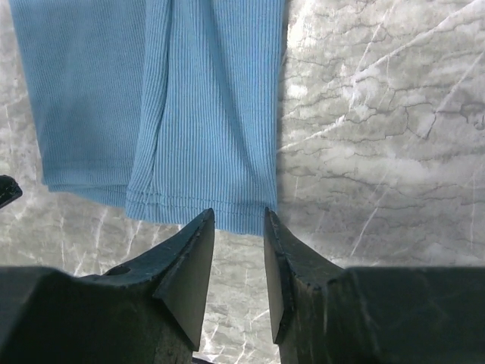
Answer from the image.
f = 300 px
measured depth of the ribbed cloth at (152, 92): 16.6 cm
sideways alignment to the ribbed cloth: 4.9 cm left
